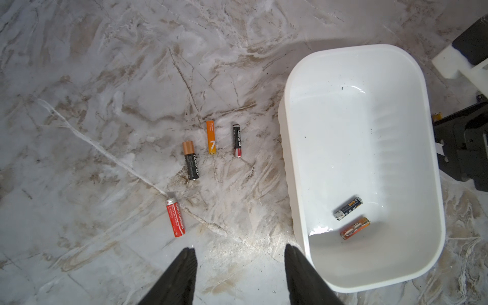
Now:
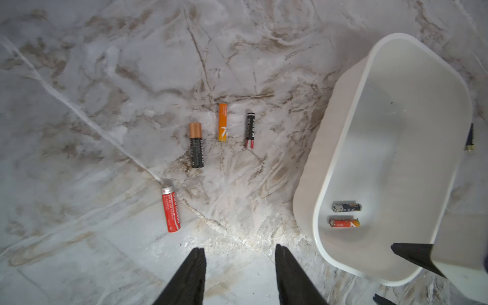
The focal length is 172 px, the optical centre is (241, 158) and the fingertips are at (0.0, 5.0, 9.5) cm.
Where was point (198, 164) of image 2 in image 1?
[193, 176]
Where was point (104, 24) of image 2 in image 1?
[110, 75]
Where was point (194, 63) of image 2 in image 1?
[182, 90]
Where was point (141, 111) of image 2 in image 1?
[144, 138]
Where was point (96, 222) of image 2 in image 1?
[119, 233]
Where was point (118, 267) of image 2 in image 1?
[139, 269]
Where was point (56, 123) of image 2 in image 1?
[83, 158]
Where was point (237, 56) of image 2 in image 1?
[218, 77]
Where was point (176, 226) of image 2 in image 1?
[181, 231]
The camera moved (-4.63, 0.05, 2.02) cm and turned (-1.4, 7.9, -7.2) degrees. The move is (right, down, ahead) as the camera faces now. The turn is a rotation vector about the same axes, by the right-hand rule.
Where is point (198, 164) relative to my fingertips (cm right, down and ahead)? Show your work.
Same point in image 1: (193, 176)
Lens distortion: small
With the camera's turn undone = (193, 176) rotated by (1.4, -7.9, 7.2) degrees = (165, 165)
Shift in x = 165 − 198 = -33 px
Pixels from centre = 165 − 241 = -76 px
Depth = (focal length × move right − pixels from centre × move ahead) ÷ shift = (172 × (-4.63) − (-76) × 2.02) ÷ (-33) = (-796.36 − (-153.52)) ÷ (-33) = -642.84 ÷ (-33) = 19.5 cm
Right of the camera = (x − centre x) × depth ÷ focal length = (198 − 241) × 19.5 ÷ 172 = -4.9 cm
Down from the camera = (y − centre y) × depth ÷ focal length = (164 − 158) × 19.5 ÷ 172 = 0.7 cm
Offset = (right, down, depth) − fingertips = (-4.9, 0.7, 19.5) − (0.0, 5.0, 9.5) = (-4.9, -4.3, 10.0) cm
Would closing now pinch that exact spot? no
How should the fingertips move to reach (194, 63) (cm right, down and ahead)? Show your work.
Same point in image 1: (182, 90)
Lens distortion: small
With the camera's turn undone = (182, 90) rotated by (1.4, -7.9, 7.2) degrees = (163, 72)
Shift in x = 163 − 194 = -31 px
Pixels from centre = 163 − 241 = -78 px
Depth = (focal length × move right − pixels from centre × move ahead) ÷ shift = (172 × (-4.63) − (-78) × 2.02) ÷ (-31) = (-796.36 − (-157.56)) ÷ (-31) = -638.8 ÷ (-31) = 20.6 cm
Right of the camera ≈ -5.6 cm
Down from the camera ≈ -10.8 cm
Offset = (right, down, depth) − fingertips = (-5.6, -10.8, 20.6) − (0.0, 5.0, 9.5) = (-5.6, -15.8, 11.1) cm
Would closing now pinch that exact spot? no
